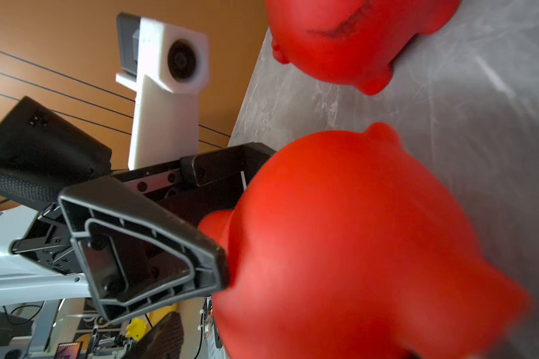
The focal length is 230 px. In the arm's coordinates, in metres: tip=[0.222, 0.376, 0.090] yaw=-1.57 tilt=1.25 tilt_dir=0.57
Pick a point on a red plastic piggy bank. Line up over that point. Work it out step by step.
Red plastic piggy bank: pixel (363, 279)
Where the gripper would land: (392, 324)
Offset right in the image ≈ 0.044 m, after correcting for the viewing angle (in raw pixels, the point is left of the landing spot)
Offset up in the image ≈ 0.013 m
Image right, in the arm's axes = (cos(yaw), sin(yaw)) = (cos(-1.57), sin(-1.57)) = (0.001, -1.000)
Image up, in the arm's axes = (-sin(yaw), cos(yaw)) = (1.000, 0.001)
Move = offset right * image right + offset up * image up = 0.044 * (0.001, -1.000) + 0.013 * (1.000, 0.001) = (0.013, -0.044) m
Target = tip + move = (0.222, 0.376) + (0.013, -0.044) = (0.235, 0.332) m
Distance to move = sqrt(0.013^2 + (-0.044)^2) = 0.046 m
Lined up to begin with (within 0.02 m)? 0.046 >= 0.02, so no
